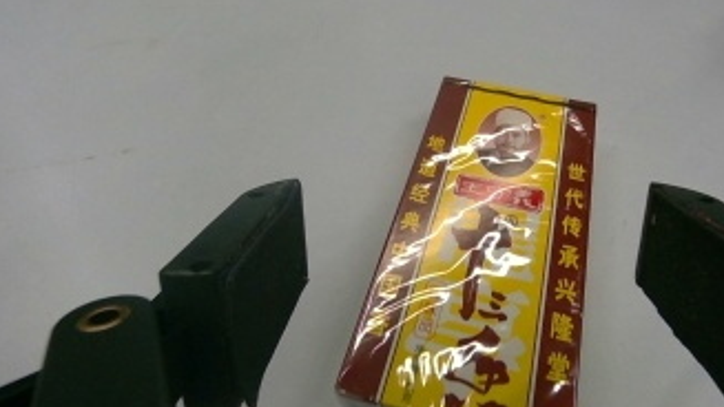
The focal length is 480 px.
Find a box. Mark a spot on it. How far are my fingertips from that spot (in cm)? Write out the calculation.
Where the fingertips would meet: pixel (466, 215), depth ≈ 11.4 cm
Box: pixel (459, 370), depth ≈ 12.0 cm
Ahead = object depth - fingertip depth = 12.0 - 11.4 = 0.6 cm
Right of the fingertips ≈ -0.1 cm
Down from the fingertips ≈ 3.9 cm
Distance = √(ahead² + right² + down²) = √(0.6² + (-0.1)² + 3.9²) = 3.9 cm
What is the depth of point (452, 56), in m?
0.228
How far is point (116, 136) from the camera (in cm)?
19.6
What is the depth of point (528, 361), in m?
0.122
